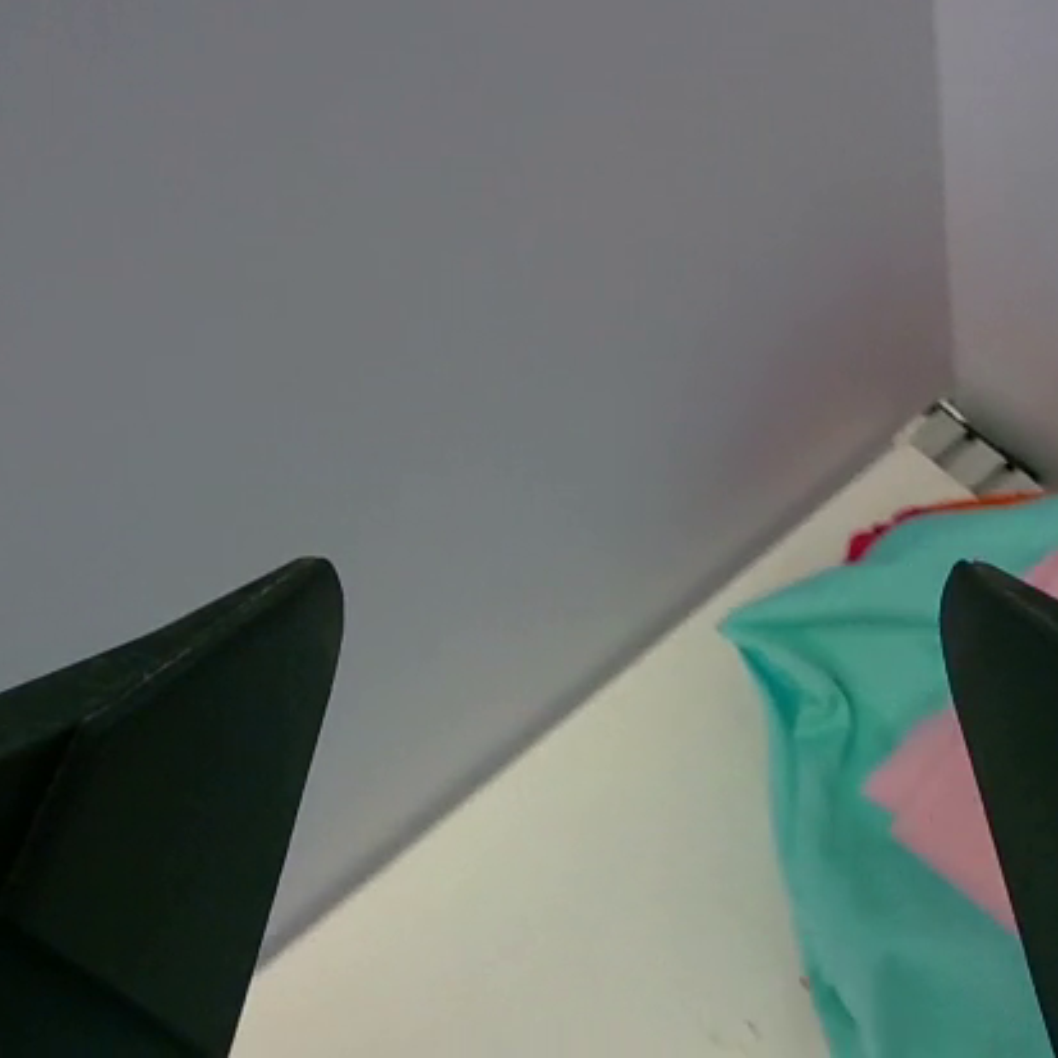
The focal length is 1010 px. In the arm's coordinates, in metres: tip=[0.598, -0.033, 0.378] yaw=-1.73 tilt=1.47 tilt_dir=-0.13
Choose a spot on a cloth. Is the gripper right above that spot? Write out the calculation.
Cloth: at (915, 974)
Spot straight below the gripper: (867, 910)
Gap right in the picture ≈ 0.016 m
Gap up in the picture ≈ -0.023 m
Picture right, in the arm's axes = (cos(yaw), sin(yaw)) = (cos(-1.73), sin(-1.73)) = (-0.159, -0.987)
Picture up, in the arm's axes = (-sin(yaw), cos(yaw)) = (0.987, -0.159)
Move = gap right · picture right + gap up · picture up = 0.016 · (-0.159, -0.987) + (-0.023) · (0.987, -0.159) = (-0.025, -0.012) m
Goal = tip + move = (0.598, -0.033) + (-0.025, -0.012) = (0.573, -0.045) m
Distance to move = √((-0.025)² + (-0.012)²) = 0.028 m
Lined up (within 0.02 m)? 0.028 ≥ 0.02, so no
